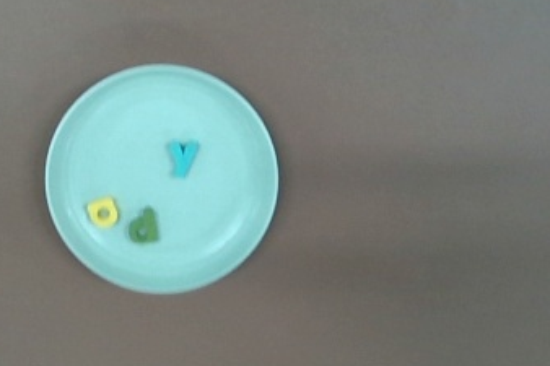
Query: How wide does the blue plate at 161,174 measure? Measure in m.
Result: roughly 0.198 metres
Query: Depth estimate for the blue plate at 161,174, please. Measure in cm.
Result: 55.9 centimetres.
